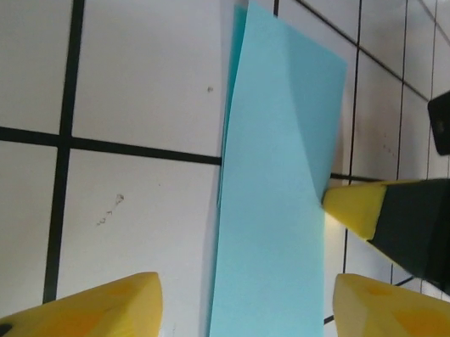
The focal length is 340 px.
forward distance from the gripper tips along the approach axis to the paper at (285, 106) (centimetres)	11.6
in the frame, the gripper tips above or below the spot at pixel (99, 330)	above
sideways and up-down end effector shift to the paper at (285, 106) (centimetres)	right: 2.3 and up: 1.9
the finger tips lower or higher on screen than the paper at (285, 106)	lower
